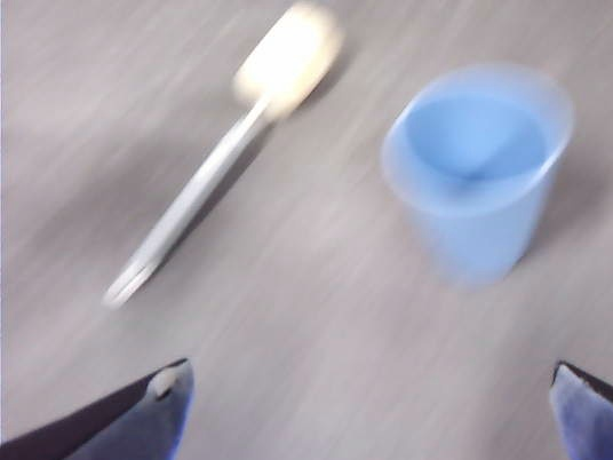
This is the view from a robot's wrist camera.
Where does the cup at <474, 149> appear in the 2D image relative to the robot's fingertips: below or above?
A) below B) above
B
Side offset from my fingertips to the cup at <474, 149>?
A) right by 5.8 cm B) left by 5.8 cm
A
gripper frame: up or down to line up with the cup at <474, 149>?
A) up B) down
A
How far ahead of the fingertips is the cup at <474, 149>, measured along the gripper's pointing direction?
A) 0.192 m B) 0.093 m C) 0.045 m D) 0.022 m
A
